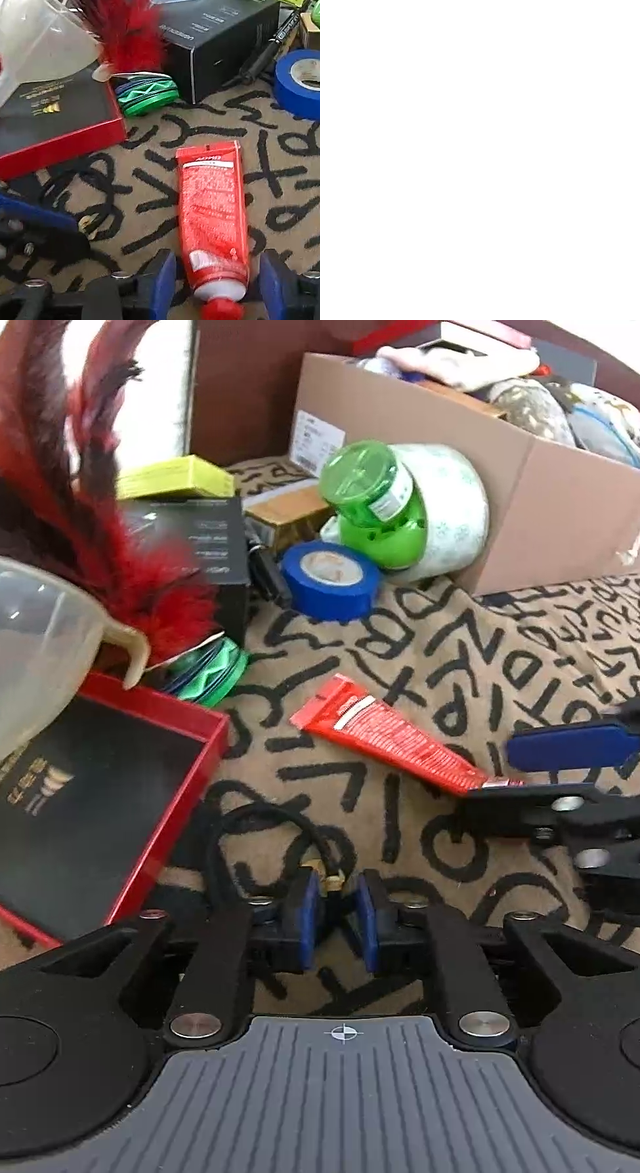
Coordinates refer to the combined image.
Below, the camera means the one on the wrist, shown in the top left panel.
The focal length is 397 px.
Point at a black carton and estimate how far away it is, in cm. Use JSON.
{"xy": [220, 37], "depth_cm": 24.8}
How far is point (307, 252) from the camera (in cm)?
19.0
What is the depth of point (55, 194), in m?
0.21
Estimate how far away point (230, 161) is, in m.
0.20
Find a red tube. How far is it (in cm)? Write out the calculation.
Pixel: (214, 212)
Endpoints: (178, 238), (247, 231)
Apparent size = sqrt((247 - 178)^2 + (238 - 231)^2) = 69 px
Physical size ≈ 3.1 cm
Depth = focal length * physical size / apparent size = 397 * 3.1 / 69 = 17.8 cm
